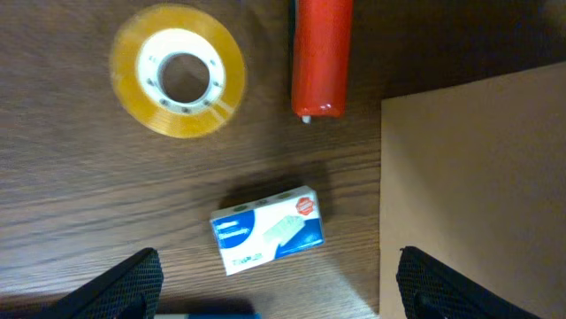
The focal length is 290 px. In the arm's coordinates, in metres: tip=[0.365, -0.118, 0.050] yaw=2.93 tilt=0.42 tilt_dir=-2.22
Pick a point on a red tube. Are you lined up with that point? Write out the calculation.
Red tube: at (321, 47)
Going straight down, the gripper lands at: (265, 222)
Error right in the picture ≈ 0.021 m
Error up in the picture ≈ 0.079 m
Picture right, in the arm's axes = (cos(yaw), sin(yaw)) = (cos(2.93), sin(2.93)) = (-0.978, 0.210)
Picture up, in the arm's axes = (-sin(yaw), cos(yaw)) = (-0.210, -0.978)
Move = error right × picture right + error up × picture up = 0.021 × (-0.978, 0.210) + 0.079 × (-0.210, -0.978) = (-0.037, -0.073) m
Target = tip + move = (0.365, -0.118) + (-0.037, -0.073) = (0.328, -0.191) m
Distance to move = √((-0.037)² + (-0.073)²) = 0.082 m
Lined up (within 0.02 m)? 0.082 ≥ 0.02, so no
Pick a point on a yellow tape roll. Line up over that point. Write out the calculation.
Yellow tape roll: at (172, 30)
Going straight down, the gripper lands at: (265, 222)
Error right in the picture ≈ -0.041 m
Error up in the picture ≈ 0.086 m
Picture right, in the arm's axes = (cos(yaw), sin(yaw)) = (cos(2.93), sin(2.93)) = (-0.978, 0.210)
Picture up, in the arm's axes = (-sin(yaw), cos(yaw)) = (-0.210, -0.978)
Move = error right × picture right + error up × picture up = -0.041 × (-0.978, 0.210) + 0.086 × (-0.210, -0.978) = (0.022, -0.093) m
Target = tip + move = (0.365, -0.118) + (0.022, -0.093) = (0.387, -0.211) m
Distance to move = √(0.022² + (-0.093)²) = 0.096 m
Lined up to begin with (within 0.02 m)? 0.096 ≥ 0.02, so no
